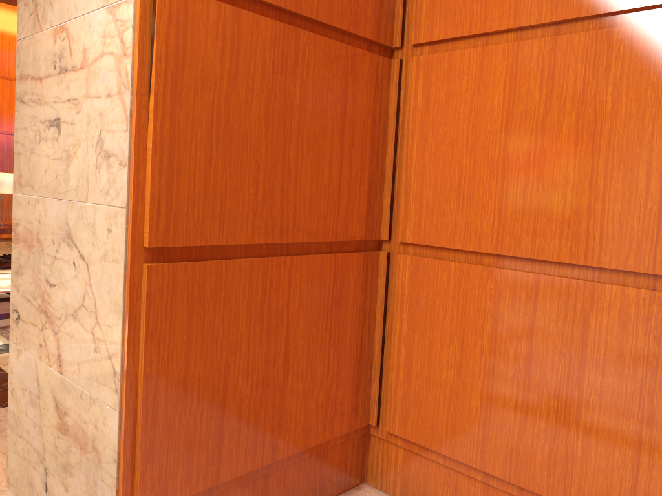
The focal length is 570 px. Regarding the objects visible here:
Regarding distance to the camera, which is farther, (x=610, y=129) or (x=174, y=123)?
(x=610, y=129)

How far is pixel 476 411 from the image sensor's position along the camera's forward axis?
211 cm

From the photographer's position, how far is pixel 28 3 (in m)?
2.15

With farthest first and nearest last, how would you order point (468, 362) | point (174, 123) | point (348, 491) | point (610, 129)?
point (348, 491) > point (468, 362) > point (610, 129) > point (174, 123)

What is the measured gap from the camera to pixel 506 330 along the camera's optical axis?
203cm

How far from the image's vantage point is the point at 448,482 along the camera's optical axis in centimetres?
223

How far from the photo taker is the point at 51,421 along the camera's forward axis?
2018mm

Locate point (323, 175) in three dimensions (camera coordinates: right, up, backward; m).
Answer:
(-0.03, 0.19, -2.14)

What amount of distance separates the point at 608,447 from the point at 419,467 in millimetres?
788

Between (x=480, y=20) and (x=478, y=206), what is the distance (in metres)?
0.68

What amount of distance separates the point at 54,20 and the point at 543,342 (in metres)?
2.01

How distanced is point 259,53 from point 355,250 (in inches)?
34.8

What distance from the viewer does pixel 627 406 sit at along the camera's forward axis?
1762mm

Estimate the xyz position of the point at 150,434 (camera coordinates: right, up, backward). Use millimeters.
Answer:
(-536, -623, -1700)

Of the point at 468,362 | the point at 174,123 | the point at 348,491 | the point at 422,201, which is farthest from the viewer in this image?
the point at 348,491

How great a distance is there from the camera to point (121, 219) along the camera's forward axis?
5.43 feet

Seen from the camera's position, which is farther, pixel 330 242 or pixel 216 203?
pixel 330 242

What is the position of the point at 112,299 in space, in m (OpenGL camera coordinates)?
(-0.65, -0.22, -1.70)

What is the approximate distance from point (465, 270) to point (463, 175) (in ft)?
1.17

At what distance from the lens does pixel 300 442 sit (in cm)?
217

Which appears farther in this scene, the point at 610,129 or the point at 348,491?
the point at 348,491

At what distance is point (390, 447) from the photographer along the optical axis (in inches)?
95.6

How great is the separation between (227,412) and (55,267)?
0.78 meters
